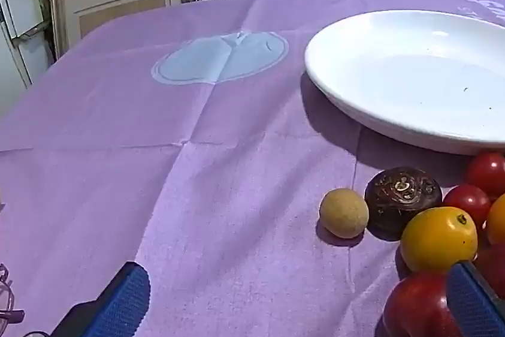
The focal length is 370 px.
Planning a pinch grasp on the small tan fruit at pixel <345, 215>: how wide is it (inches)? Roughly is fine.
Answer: 1 inch
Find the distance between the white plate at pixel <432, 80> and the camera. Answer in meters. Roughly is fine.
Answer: 0.32 meters
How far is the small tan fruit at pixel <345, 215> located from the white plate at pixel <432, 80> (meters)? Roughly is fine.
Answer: 0.20 meters
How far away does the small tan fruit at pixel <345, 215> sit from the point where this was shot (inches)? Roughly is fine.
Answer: 7 inches
